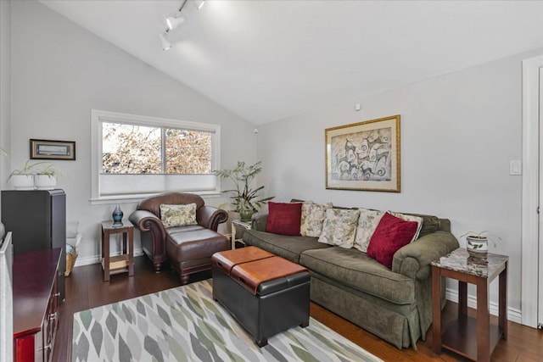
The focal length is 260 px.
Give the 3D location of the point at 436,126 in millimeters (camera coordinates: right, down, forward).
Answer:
(1645, -541, 2615)

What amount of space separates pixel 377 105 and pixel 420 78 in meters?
0.53

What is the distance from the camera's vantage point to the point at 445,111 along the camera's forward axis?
8.38 ft

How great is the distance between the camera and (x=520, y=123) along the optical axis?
214 cm

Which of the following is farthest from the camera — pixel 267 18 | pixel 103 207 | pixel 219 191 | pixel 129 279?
pixel 219 191

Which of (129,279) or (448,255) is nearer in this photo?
(448,255)

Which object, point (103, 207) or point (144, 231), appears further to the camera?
point (103, 207)

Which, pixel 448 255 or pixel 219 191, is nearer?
pixel 448 255

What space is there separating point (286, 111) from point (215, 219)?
6.72 ft

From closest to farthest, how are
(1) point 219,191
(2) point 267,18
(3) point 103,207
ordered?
(2) point 267,18
(3) point 103,207
(1) point 219,191

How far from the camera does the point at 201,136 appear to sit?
15.4 ft

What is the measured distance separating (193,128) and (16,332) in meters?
3.80

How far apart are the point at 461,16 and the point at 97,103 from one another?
4238 millimetres

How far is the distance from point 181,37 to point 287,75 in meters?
1.39

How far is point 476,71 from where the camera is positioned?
92.9 inches

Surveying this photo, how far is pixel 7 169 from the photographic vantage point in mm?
2928

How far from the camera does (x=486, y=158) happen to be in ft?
7.60

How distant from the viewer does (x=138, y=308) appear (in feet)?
7.91

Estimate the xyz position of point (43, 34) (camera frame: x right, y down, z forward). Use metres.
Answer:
(-2.92, -1.88, 3.36)

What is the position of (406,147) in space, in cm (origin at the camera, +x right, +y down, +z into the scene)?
(147, -37, 284)

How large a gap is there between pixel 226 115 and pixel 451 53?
11.5 feet

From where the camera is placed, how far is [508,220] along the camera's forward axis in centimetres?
221

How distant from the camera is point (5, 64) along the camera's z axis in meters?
2.92
